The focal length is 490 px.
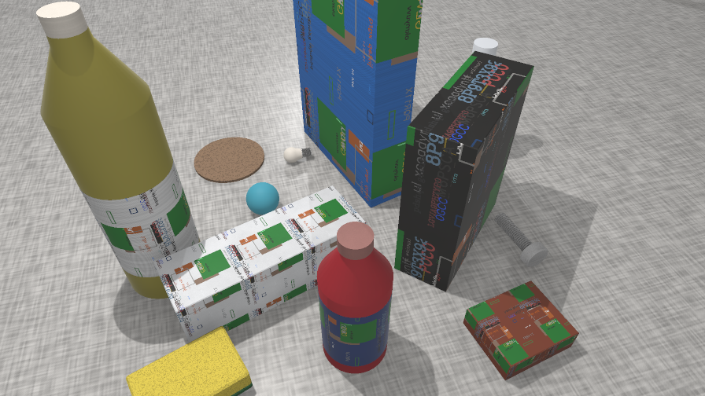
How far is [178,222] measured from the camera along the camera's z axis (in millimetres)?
499

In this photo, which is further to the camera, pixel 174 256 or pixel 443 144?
pixel 174 256

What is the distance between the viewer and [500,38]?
100.7 centimetres

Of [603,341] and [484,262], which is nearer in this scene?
[603,341]

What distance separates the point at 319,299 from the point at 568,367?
264mm

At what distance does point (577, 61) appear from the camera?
0.937 metres

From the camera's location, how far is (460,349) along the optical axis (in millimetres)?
502

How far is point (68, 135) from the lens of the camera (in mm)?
390

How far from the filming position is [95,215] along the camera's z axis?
1.532 ft

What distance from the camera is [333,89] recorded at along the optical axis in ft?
2.028

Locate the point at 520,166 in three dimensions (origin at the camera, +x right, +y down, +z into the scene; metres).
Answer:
(0.246, -0.045, 0.711)

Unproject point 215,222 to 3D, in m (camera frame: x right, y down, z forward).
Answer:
(-0.177, 0.032, 0.631)

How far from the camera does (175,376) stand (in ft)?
1.482

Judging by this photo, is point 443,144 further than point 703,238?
No

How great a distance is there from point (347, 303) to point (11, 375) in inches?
13.98

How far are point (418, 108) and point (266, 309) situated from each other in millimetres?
451

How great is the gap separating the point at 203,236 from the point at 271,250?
148 mm
